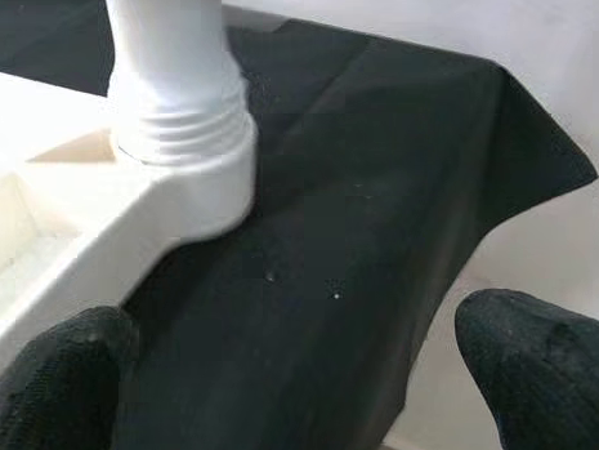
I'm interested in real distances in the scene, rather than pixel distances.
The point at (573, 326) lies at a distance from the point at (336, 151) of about 25.1 centimetres.
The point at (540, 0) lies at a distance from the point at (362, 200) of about 26.3 centimetres.
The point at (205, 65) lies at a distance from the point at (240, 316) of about 10.8 centimetres.
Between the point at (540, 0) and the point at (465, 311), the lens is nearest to the point at (465, 311).
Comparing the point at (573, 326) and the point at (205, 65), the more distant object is the point at (205, 65).
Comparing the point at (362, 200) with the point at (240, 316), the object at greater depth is the point at (362, 200).
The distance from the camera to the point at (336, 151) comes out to 32.2 centimetres.
